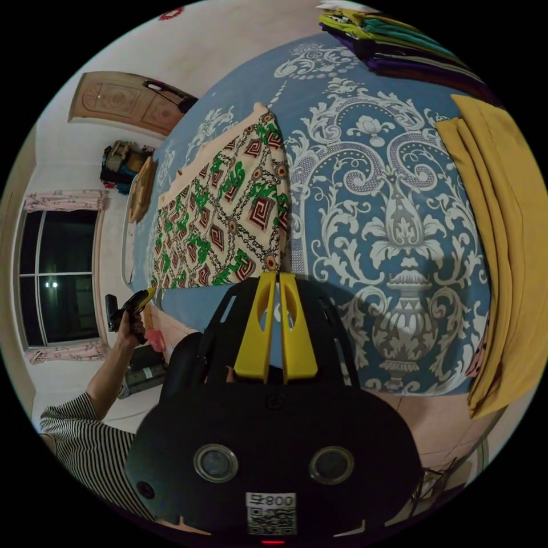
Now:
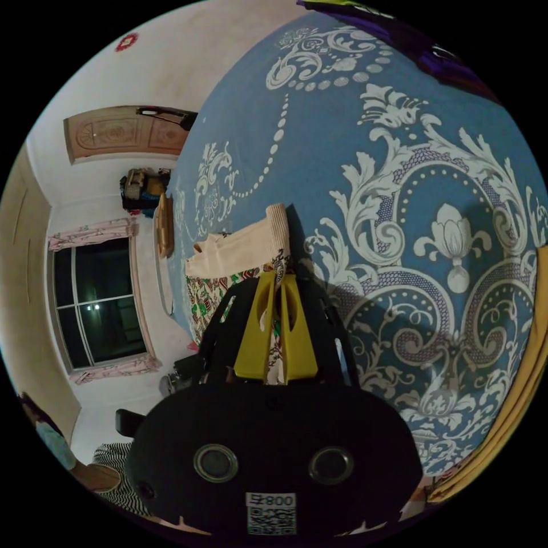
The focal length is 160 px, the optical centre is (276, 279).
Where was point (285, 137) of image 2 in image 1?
[278, 100]
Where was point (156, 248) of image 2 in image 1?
[127, 212]
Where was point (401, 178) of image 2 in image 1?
[339, 110]
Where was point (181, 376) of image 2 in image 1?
[133, 366]
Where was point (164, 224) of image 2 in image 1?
[144, 183]
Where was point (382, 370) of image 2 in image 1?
[340, 208]
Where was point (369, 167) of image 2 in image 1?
[323, 108]
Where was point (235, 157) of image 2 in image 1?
[237, 114]
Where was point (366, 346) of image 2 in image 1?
[323, 192]
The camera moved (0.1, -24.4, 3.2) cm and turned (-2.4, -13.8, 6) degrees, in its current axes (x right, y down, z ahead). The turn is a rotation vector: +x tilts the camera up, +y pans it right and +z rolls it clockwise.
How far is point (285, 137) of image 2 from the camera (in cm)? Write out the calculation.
In image 1: (278, 100)
Lens distortion: too large to triangulate
Depth by eye ≈ 21.1 cm
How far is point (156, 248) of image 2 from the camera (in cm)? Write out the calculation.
In image 1: (127, 212)
Lens distortion: too large to triangulate
Depth by eye ≈ 132.4 cm
